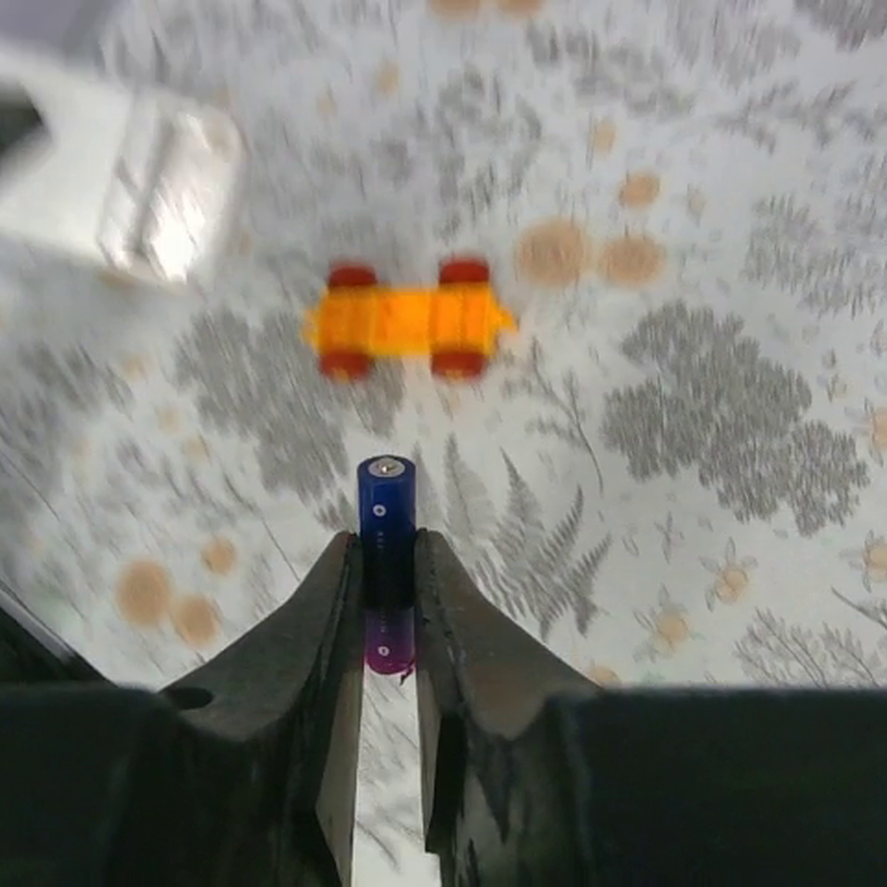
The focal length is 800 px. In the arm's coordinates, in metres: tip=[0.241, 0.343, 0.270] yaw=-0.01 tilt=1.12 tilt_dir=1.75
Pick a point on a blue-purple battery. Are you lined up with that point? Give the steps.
Blue-purple battery: at (388, 525)
Spot straight below the gripper: (586, 595)
Error right in the image ≈ 0.005 m (measured parallel to the ground, though from here the point appears left of the landing spot)
Error up in the image ≈ 0.003 m
Image right, in the arm's axes = (cos(yaw), sin(yaw)) = (cos(-0.01), sin(-0.01)) = (1.000, -0.010)
Image up, in the arm's axes = (-sin(yaw), cos(yaw)) = (0.010, 1.000)
Move = error right × image right + error up × image up = 0.005 × (1.000, -0.010) + 0.003 × (0.010, 1.000) = (0.005, 0.003) m
Goal = tip + move = (0.241, 0.343) + (0.005, 0.003) = (0.246, 0.346) m
Length of the move = √(0.005² + 0.003²) = 0.006 m
Lined up (within 0.02 m)? 0.006 < 0.02, so yes
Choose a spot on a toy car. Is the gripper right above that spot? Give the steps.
Toy car: at (372, 322)
Spot straight below the gripper: (586, 595)
Error right in the image ≈ -0.100 m
Error up in the image ≈ 0.144 m
Image right, in the arm's axes = (cos(yaw), sin(yaw)) = (cos(-0.01), sin(-0.01)) = (1.000, -0.010)
Image up, in the arm's axes = (-sin(yaw), cos(yaw)) = (0.010, 1.000)
Move = error right × image right + error up × image up = -0.100 × (1.000, -0.010) + 0.144 × (0.010, 1.000) = (-0.099, 0.145) m
Goal = tip + move = (0.241, 0.343) + (-0.099, 0.145) = (0.142, 0.488) m
Length of the move = √((-0.099)² + 0.145²) = 0.176 m
Lined up (within 0.02 m)? 0.176 ≥ 0.02, so no
